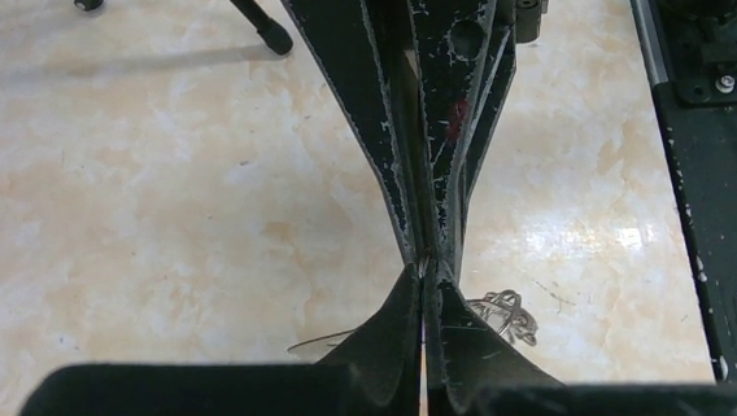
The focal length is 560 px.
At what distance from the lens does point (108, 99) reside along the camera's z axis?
0.435 m

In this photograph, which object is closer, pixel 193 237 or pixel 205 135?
pixel 193 237

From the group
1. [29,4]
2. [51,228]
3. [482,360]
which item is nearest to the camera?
[482,360]

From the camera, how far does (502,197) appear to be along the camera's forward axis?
38.4cm

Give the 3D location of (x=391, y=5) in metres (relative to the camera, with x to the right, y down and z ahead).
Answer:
(0.005, -0.044, 0.122)

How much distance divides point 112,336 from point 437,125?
31.4 cm

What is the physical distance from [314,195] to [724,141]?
0.299m

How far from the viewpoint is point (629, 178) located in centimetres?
38.1

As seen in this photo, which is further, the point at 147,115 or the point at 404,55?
the point at 147,115

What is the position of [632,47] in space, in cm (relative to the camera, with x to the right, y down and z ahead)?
(20.8, -12.7, 42.0)

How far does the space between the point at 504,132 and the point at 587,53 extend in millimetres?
99

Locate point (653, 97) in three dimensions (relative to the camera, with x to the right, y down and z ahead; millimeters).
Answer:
(219, -85, 409)

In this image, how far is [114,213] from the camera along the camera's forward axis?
0.402 m

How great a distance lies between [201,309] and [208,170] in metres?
0.098

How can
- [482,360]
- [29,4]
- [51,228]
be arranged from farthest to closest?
1. [29,4]
2. [51,228]
3. [482,360]

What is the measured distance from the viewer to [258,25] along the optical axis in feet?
1.355

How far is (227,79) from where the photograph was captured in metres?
0.434

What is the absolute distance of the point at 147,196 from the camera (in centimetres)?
40.4

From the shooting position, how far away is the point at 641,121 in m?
0.397

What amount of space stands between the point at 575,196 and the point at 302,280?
7.68 inches

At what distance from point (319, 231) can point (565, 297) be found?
16.9 centimetres

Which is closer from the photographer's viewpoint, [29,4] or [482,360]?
[482,360]

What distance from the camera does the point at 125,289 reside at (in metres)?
0.382
